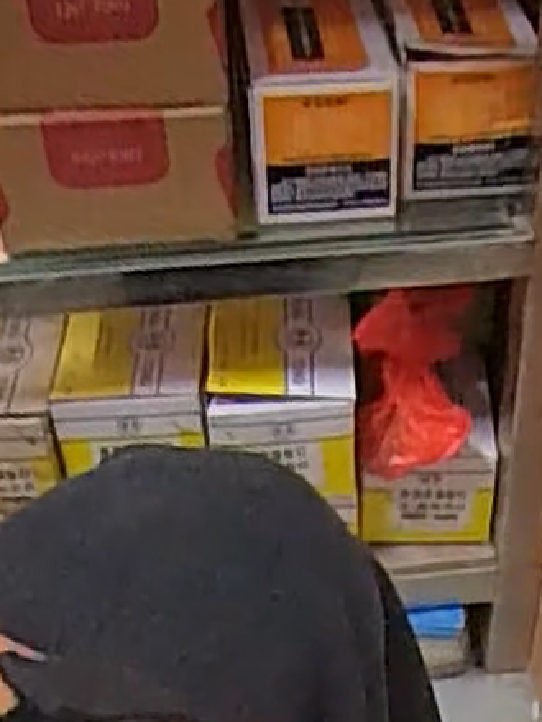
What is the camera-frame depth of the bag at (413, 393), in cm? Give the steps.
Edges: (400, 289), (400, 476)
Physical span across the view ≈ 11.0 cm
Span in the image = 476 - 289 = 187 px
Focal length ≈ 1250 px
Depth = focal length × physical span / span in the image = 1250 × 11.0 / 187 = 73.5 cm
